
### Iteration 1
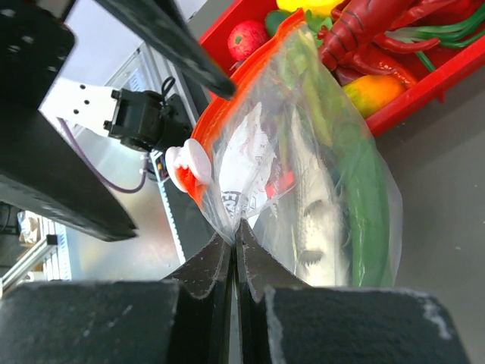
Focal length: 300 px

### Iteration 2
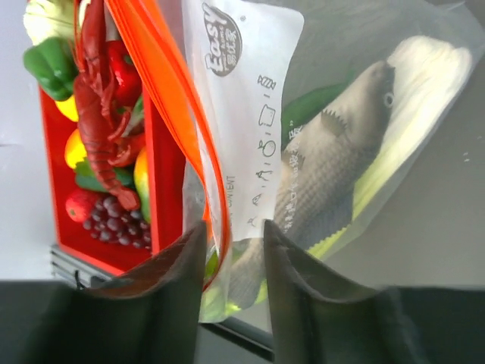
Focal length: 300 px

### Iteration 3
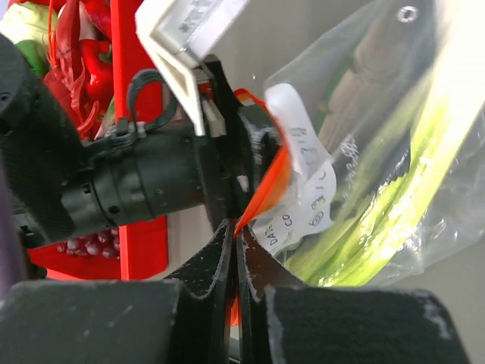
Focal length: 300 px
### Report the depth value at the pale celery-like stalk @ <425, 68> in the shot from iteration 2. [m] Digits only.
0.190

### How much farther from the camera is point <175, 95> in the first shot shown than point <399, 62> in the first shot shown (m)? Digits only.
0.250

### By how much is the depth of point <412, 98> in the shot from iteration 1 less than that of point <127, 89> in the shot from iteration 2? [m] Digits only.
0.101

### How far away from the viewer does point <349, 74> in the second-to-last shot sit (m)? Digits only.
0.280

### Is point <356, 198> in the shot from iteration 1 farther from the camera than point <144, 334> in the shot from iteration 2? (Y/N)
Y

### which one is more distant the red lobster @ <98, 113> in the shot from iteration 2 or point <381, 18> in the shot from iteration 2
red lobster @ <98, 113> in the shot from iteration 2

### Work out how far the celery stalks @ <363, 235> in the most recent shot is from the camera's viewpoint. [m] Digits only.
0.228

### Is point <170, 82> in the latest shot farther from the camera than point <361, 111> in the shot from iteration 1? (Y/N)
N

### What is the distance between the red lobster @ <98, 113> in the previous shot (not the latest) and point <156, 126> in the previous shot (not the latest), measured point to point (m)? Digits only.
0.089

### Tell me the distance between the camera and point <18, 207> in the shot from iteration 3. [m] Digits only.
0.144

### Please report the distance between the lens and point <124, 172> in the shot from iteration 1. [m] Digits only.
0.649

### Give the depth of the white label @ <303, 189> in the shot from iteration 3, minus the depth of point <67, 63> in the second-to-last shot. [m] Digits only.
-0.218

